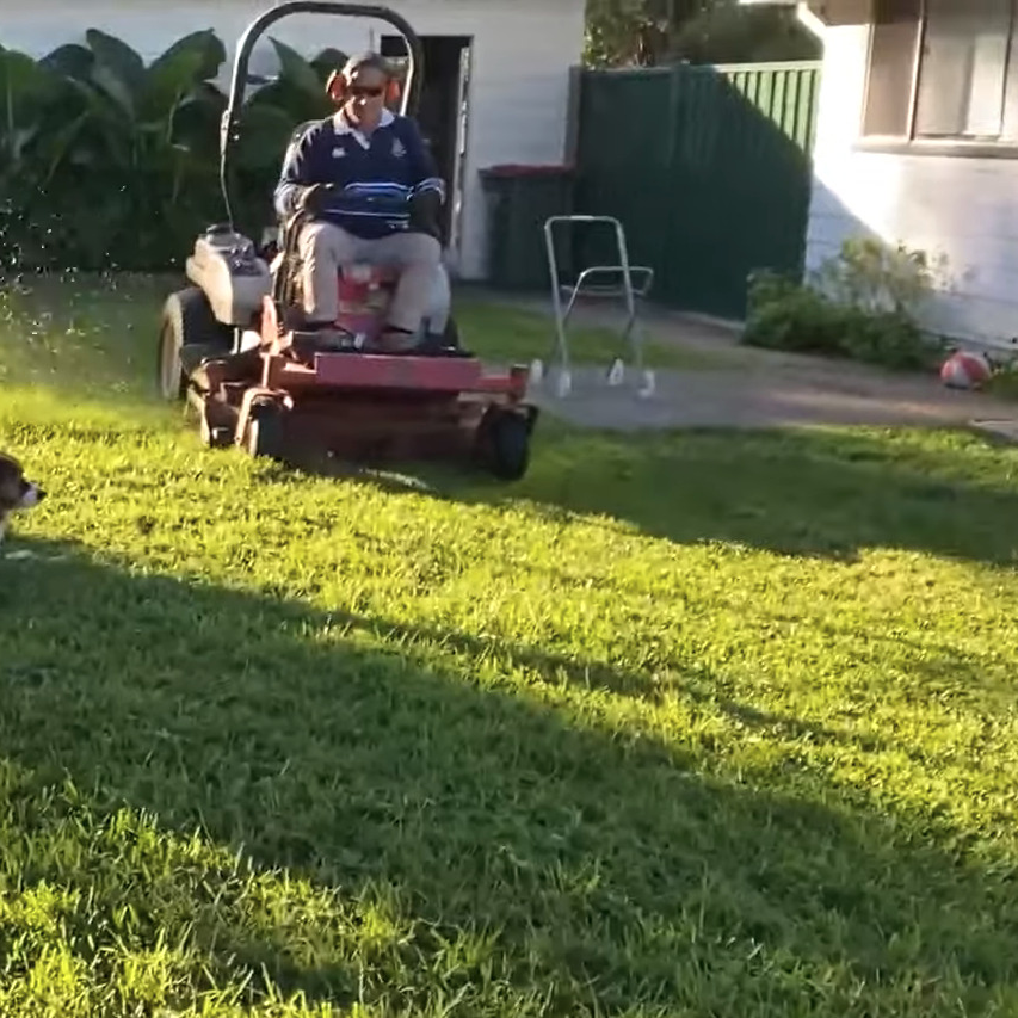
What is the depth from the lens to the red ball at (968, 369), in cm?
1030.5
